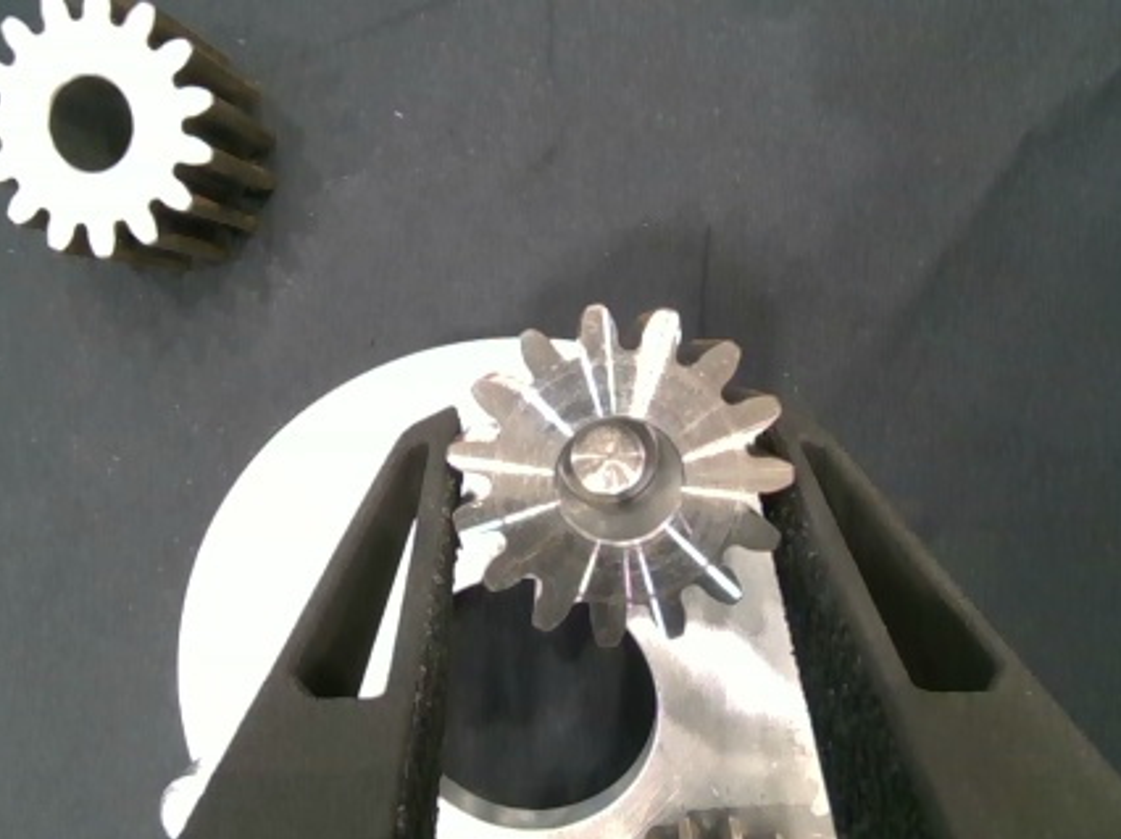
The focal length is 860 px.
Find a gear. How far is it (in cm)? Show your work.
Pixel: (611, 469)
Opposite edges: (595, 306), (641, 607)
Apparent size = sqrt((641 - 595)^2 + (607 - 306)^2) = 304 px
True size ≈ 3.8 cm
Distance = focal length * true size / apparent size = 860 * 3.8 / 304 = 10.8 cm
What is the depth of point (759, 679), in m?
0.153
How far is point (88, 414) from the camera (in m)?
0.172
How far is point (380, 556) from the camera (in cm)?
9.7
